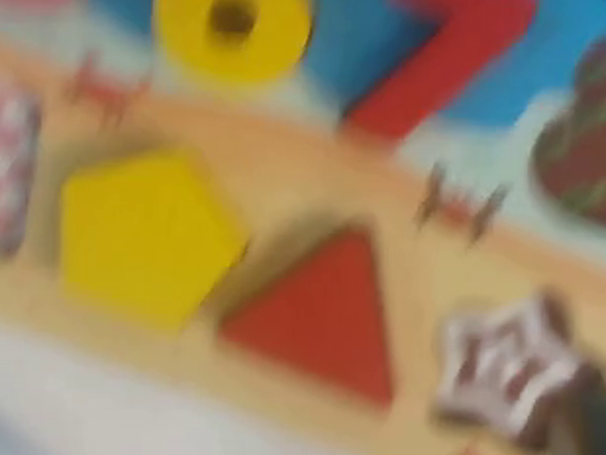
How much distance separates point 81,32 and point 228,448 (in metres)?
0.089

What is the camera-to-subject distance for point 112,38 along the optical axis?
231 mm

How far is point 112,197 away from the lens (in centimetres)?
23.0

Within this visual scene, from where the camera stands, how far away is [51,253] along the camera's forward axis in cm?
23.8

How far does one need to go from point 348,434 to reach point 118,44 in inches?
3.58

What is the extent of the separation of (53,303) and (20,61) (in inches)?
1.92

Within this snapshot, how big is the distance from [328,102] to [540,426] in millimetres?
78

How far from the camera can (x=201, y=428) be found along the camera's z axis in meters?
0.243

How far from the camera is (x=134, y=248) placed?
23.1 cm

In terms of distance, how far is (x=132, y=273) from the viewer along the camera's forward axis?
23.2 centimetres

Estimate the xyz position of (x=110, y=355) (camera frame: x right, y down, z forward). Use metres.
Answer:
(-0.039, 0.026, 0.241)

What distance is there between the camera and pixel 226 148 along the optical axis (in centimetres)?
23.3

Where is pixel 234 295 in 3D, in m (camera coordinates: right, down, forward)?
(-0.014, 0.013, 0.234)

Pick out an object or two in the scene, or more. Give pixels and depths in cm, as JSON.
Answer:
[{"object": "board", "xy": [367, 38], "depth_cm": 22.9}]

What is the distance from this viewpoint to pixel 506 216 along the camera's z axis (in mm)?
235
